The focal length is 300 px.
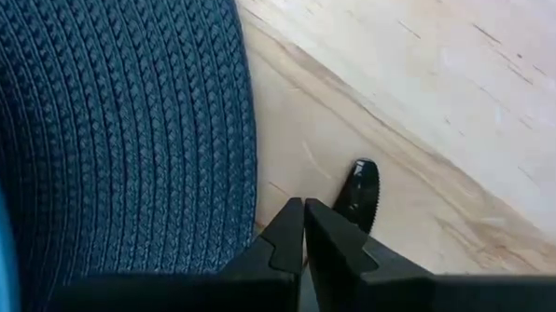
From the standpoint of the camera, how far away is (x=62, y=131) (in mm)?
99

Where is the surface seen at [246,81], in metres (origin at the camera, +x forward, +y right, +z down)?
(0.100, -0.010, -0.025)

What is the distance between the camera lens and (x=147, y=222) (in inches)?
4.14

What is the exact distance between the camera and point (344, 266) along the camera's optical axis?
6.3 centimetres

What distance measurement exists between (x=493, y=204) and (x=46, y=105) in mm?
163

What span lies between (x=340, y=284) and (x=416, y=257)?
63mm

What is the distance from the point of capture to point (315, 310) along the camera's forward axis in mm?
116

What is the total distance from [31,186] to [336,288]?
4.15 inches

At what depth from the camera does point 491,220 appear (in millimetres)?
115

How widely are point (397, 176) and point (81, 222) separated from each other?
0.11 meters

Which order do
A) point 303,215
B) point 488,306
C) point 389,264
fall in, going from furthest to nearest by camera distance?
point 303,215, point 389,264, point 488,306

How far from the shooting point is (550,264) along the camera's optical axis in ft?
0.39

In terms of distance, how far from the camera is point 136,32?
9.5 cm

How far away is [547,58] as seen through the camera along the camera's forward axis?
10.7 cm

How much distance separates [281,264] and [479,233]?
0.10m

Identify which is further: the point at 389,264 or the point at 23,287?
the point at 23,287

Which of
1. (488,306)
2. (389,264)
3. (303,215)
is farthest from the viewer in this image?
(303,215)

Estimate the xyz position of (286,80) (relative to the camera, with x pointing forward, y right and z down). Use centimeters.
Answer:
(10.4, 0.3, -2.6)

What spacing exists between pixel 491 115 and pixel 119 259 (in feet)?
0.47

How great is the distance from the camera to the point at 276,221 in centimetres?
8.3

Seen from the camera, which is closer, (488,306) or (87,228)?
(488,306)

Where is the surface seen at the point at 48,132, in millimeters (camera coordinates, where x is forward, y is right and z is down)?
(99, -77, -8)
